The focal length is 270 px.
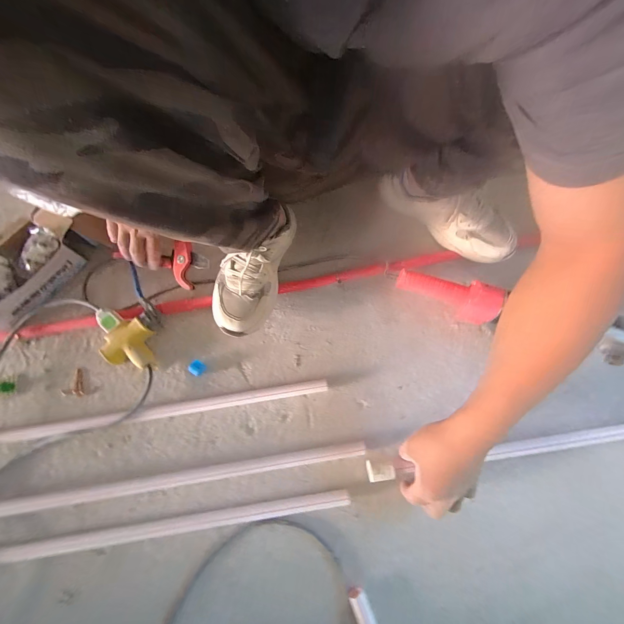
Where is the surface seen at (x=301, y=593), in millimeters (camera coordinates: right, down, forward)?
(-16, 403, 392)

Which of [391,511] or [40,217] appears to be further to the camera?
[40,217]

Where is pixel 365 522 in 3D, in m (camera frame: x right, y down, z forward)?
(0.080, 0.316, 0.410)

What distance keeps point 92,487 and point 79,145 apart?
511 millimetres

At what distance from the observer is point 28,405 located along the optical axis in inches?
19.32

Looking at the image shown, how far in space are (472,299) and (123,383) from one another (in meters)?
0.626

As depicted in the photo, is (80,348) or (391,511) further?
(80,348)

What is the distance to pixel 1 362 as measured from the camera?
504mm

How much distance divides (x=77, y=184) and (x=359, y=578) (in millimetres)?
542

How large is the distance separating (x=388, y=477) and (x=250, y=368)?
0.279 m

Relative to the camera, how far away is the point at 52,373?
510 mm

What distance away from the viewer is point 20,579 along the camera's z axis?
0.400m

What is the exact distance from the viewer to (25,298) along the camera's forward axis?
1.687ft

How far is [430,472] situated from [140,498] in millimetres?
442

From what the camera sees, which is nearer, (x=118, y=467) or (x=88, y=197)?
(x=88, y=197)

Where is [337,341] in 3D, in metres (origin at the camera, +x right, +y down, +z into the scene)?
(0.047, 0.054, 0.506)

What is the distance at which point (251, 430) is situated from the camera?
460 mm

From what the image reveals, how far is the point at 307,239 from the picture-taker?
1.879ft

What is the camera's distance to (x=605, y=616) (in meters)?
0.358

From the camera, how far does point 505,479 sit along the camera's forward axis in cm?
42.6

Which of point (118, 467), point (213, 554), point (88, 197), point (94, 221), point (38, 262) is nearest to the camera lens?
point (88, 197)

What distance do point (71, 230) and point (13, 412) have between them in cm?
35.0

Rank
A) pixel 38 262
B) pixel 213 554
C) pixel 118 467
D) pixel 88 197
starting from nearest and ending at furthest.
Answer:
pixel 88 197, pixel 213 554, pixel 118 467, pixel 38 262
